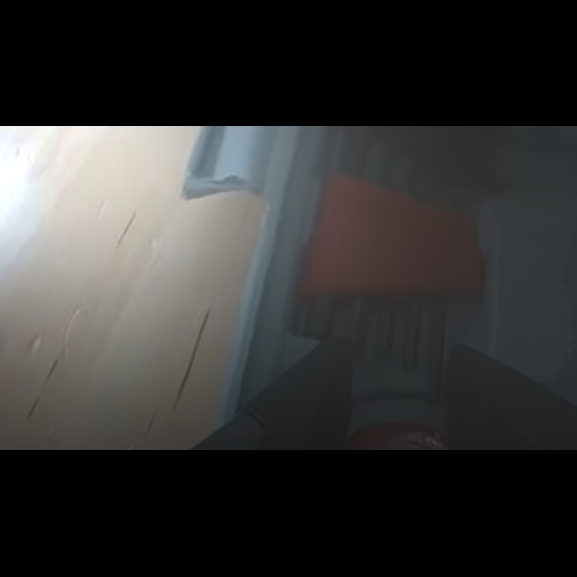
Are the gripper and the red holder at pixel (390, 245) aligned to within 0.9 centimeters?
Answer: no
